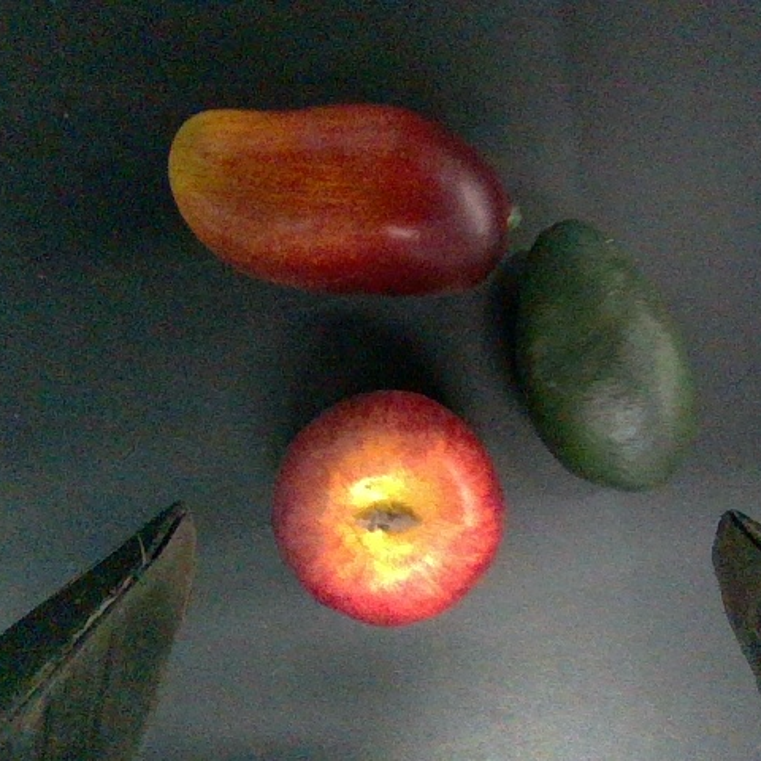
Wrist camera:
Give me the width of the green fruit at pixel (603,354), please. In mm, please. The real-world width of the green fruit at pixel (603,354) is close to 53 millimetres.
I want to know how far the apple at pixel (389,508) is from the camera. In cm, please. In camera coordinates, the apple at pixel (389,508) has a depth of 18.4 centimetres.
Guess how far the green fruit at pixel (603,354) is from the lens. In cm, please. The green fruit at pixel (603,354) appears at a camera distance of 20.0 centimetres.
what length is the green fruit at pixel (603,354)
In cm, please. The span of the green fruit at pixel (603,354) along its longest direction is 9.4 centimetres.
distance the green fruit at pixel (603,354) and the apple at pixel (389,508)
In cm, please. The actual distance between the green fruit at pixel (603,354) and the apple at pixel (389,508) is close to 8.3 centimetres.
